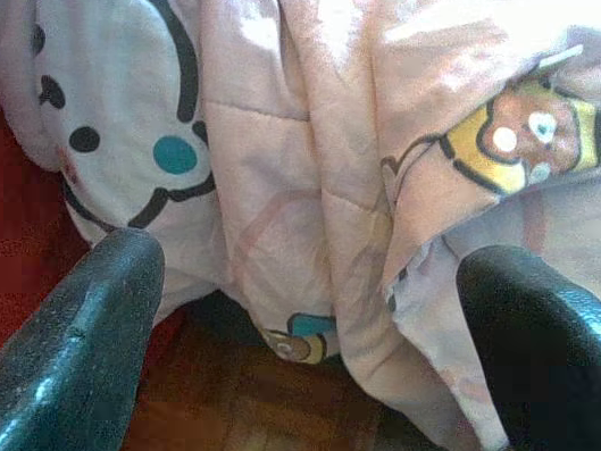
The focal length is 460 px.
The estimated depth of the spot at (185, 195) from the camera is 12.3 inches.
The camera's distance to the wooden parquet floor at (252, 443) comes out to 21.7 inches.
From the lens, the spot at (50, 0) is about 10.4 inches away.
